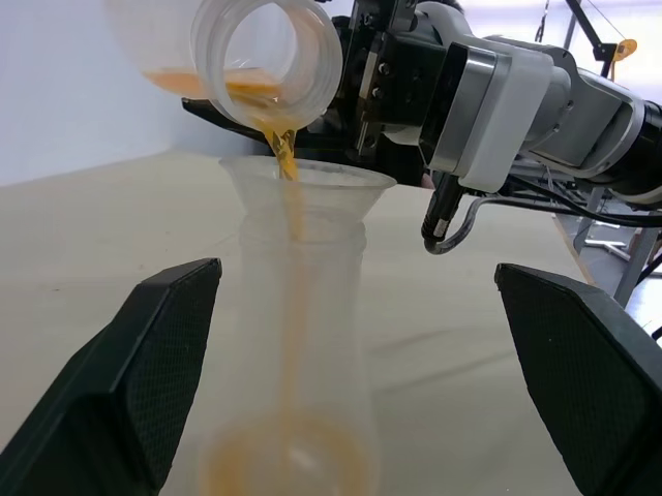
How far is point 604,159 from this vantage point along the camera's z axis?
24.1 centimetres

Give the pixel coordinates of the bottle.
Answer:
(301, 362)

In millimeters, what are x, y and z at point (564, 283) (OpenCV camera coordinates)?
(46, 7, 79)

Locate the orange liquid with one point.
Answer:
(284, 155)

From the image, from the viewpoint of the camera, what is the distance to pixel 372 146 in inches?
6.88

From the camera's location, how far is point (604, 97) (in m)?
0.227

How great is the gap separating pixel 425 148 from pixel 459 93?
0.026 meters

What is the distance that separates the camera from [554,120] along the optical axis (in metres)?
0.224

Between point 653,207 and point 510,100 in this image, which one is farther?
point 653,207

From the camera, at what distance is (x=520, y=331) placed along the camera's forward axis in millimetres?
90

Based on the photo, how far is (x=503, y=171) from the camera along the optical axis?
0.524ft

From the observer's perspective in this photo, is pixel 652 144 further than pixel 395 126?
Yes

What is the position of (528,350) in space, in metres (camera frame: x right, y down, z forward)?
(0.042, 0.022, 0.086)

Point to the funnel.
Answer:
[307, 186]

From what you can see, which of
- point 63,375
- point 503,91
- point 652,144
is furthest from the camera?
point 652,144

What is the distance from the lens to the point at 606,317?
0.067 metres

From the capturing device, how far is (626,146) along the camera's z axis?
0.237 metres
